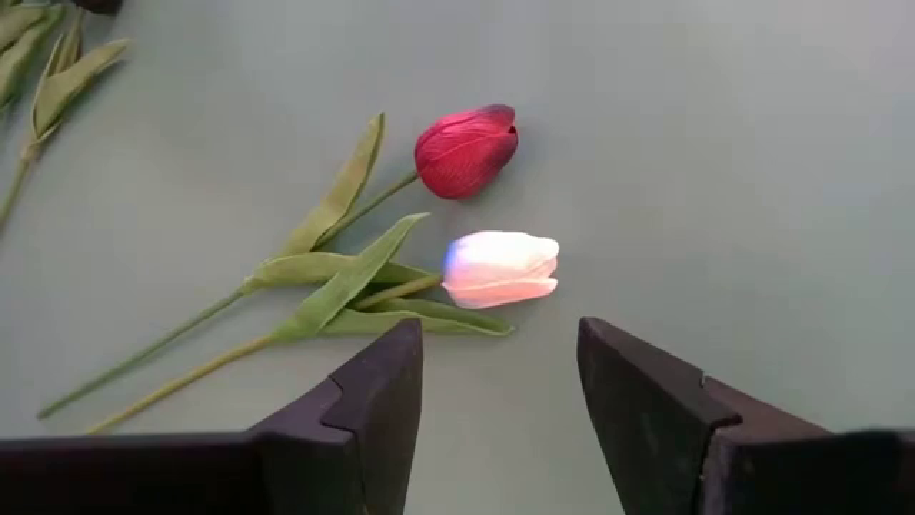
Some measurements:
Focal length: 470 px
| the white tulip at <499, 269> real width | 30 mm |
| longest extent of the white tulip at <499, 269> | 44 mm |
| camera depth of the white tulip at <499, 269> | 179 mm |
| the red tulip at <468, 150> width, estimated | 45 mm |
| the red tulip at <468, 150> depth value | 191 mm |
